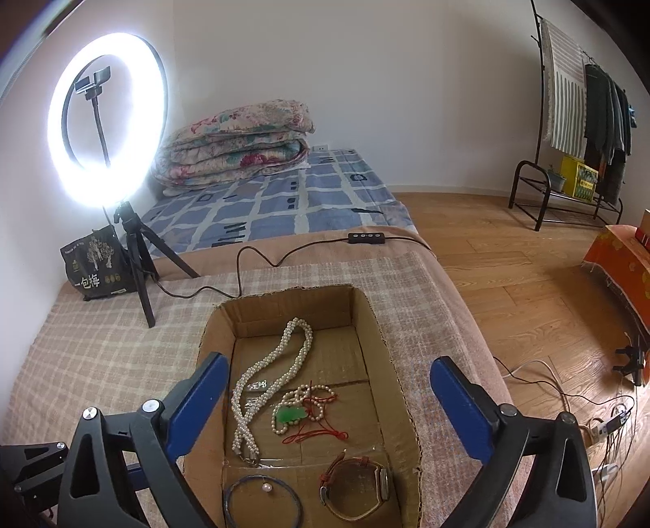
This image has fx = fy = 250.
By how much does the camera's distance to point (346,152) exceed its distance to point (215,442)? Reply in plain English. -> The depth of point (346,152) exceeds that of point (215,442) by 1054 millimeters.
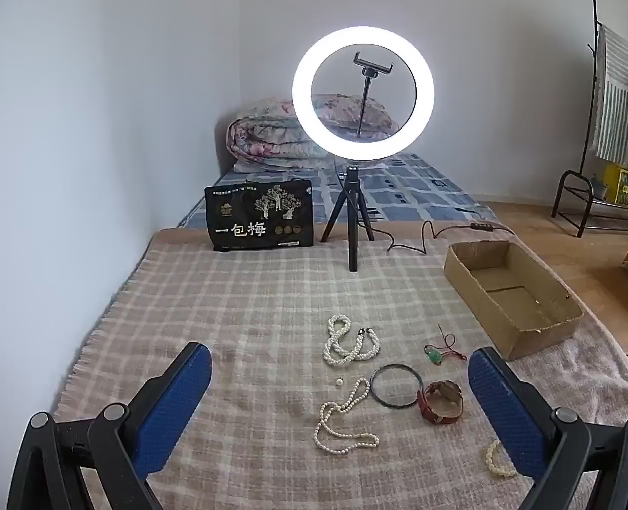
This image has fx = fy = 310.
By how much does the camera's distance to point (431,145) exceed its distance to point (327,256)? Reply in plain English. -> The depth of point (431,145) exceeds that of point (327,256) by 1084 millimeters.
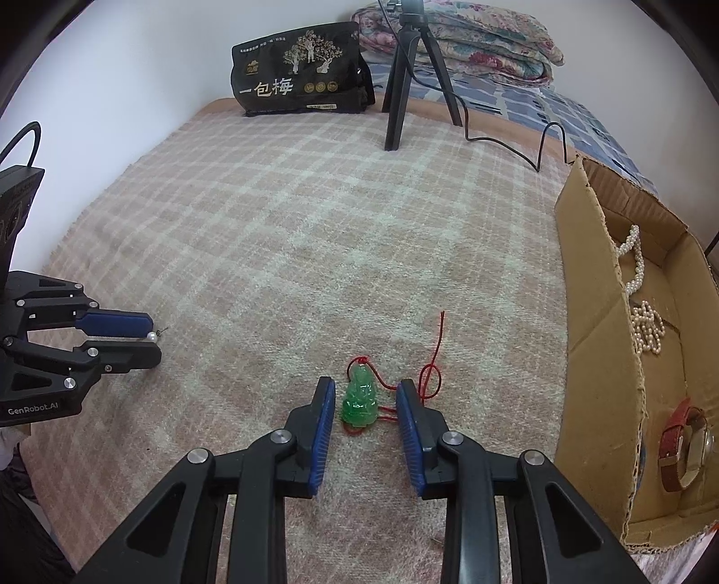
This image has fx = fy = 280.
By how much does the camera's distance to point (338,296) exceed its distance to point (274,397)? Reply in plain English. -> The depth of point (338,296) exceeds that of point (274,397) by 28 millimeters.
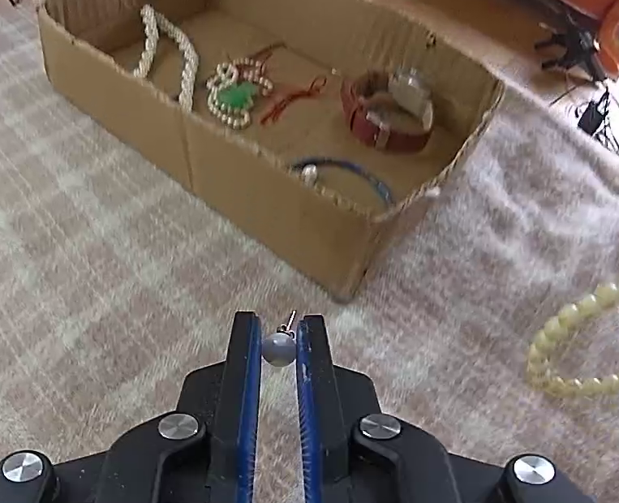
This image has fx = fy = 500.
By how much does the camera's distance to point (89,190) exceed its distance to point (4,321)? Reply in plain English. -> The depth of point (89,190) exceeds that of point (4,321) by 54 millimeters.
